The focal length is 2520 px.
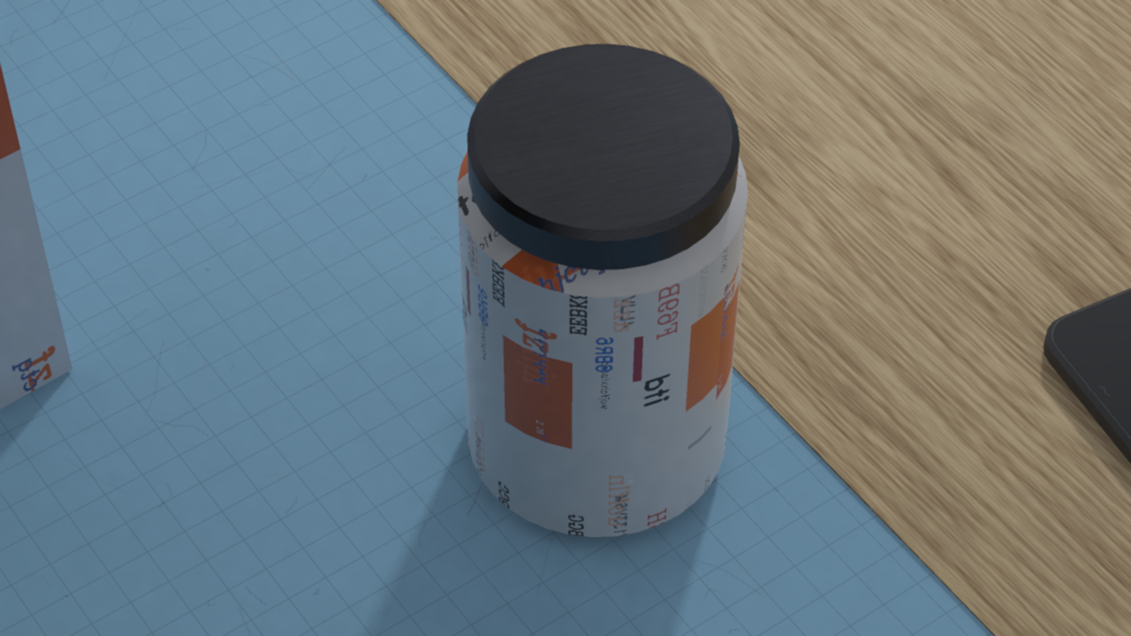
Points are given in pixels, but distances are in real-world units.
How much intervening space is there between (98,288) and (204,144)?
0.068m

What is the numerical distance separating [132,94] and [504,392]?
8.75 inches

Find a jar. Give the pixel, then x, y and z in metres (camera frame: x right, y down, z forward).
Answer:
[600, 286], at (0.009, -0.008, 0.635)

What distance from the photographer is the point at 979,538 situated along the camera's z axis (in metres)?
0.722

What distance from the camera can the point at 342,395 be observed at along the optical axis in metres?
0.756

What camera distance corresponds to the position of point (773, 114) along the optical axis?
0.831 metres

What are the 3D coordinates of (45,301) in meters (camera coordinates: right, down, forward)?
(-0.152, -0.005, 0.734)

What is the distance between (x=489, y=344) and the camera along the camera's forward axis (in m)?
0.673

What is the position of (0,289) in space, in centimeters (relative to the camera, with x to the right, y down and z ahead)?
(-16.1, -0.8, 71.8)

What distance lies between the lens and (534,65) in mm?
660

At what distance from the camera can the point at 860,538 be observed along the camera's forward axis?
2.374 feet

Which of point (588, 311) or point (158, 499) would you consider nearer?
point (588, 311)

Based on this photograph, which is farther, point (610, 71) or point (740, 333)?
point (740, 333)

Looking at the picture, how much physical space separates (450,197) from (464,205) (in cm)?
15.5

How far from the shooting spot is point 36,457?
741mm

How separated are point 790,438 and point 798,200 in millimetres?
95

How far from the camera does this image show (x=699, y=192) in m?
0.631

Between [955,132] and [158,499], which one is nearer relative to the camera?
[158,499]
